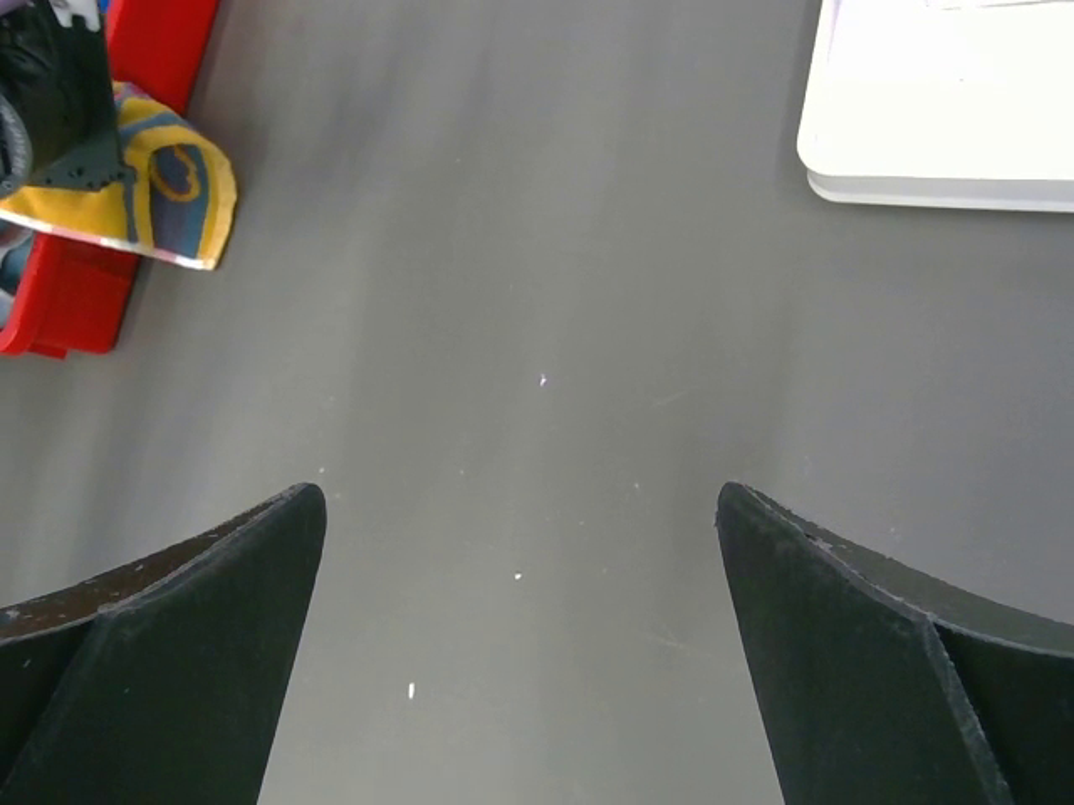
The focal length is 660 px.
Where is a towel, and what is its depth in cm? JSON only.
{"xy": [170, 213], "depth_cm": 45.0}
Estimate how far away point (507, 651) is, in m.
0.341
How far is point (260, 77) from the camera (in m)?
0.501
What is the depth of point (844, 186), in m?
0.293
